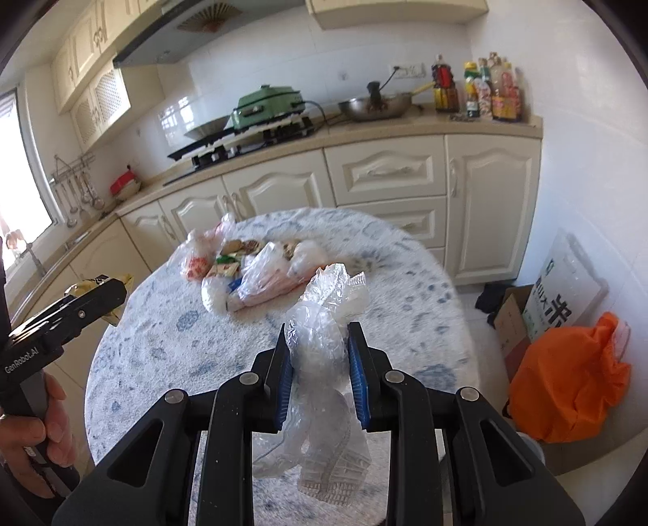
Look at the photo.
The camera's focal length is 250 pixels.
Between the round speckled bench at (162,344) and the cream kitchen cabinets at (389,174), the one that lies farther from the camera is the cream kitchen cabinets.
The real-world distance between the point at (350,161) and the cream kitchen cabinets at (389,174) is approximately 13.6 centimeters.
Given the point at (423,153) and the point at (432,382), the farther one from the lens is the point at (423,153).
From the viewpoint of this photo, the point at (429,124) is 62.7 centimeters away.
The point at (350,161) is at a depth of 75.8 centimeters.
Taking depth into account, the round speckled bench at (162,344) and the point at (369,108) are 93.0 centimeters apart.
Between the point at (369,108) and the point at (361,226), the one more in the foreground is the point at (361,226).
